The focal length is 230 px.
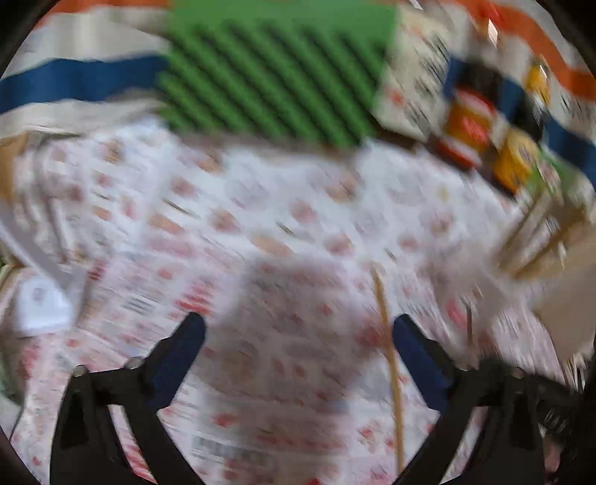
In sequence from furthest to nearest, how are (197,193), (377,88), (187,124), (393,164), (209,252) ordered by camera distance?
(209,252), (197,193), (393,164), (187,124), (377,88)

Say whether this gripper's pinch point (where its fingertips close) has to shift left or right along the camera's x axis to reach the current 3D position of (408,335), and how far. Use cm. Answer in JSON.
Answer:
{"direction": "right", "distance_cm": 5.1}

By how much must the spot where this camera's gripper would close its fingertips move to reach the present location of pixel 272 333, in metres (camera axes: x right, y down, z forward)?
(-0.021, 0.040, 0.062)

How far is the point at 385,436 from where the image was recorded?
127 millimetres

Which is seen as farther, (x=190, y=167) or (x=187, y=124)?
(x=190, y=167)

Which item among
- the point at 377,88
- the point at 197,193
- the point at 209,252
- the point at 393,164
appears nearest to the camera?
the point at 377,88

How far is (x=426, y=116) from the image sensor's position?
0.584 feet

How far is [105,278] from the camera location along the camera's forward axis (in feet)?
0.688

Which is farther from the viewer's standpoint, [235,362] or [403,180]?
[403,180]

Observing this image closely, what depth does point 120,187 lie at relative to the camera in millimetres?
207

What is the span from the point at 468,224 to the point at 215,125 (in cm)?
29.5

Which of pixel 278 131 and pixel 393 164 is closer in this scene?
pixel 278 131

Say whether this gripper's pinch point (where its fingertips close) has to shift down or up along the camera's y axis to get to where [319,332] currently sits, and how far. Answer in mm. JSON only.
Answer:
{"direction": "down", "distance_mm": 42}

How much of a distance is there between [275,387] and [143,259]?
0.206 m

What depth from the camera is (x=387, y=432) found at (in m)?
0.129

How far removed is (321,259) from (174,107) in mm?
223

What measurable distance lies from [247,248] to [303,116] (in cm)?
16.3

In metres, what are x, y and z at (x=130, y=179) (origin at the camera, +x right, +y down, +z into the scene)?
(-0.187, -0.078, 0.200)

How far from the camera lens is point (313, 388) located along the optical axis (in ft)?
0.518

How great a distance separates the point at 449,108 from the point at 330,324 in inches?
11.20

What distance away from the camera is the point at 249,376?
0.158 meters

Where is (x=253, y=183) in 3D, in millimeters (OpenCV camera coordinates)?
(-41, -62, 208)

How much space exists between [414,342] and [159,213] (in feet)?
0.877

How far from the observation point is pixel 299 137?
0.160 meters

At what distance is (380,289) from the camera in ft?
0.839

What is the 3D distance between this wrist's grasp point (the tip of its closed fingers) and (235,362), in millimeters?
82

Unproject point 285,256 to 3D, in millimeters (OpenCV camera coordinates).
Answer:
(-13, 9, 269)
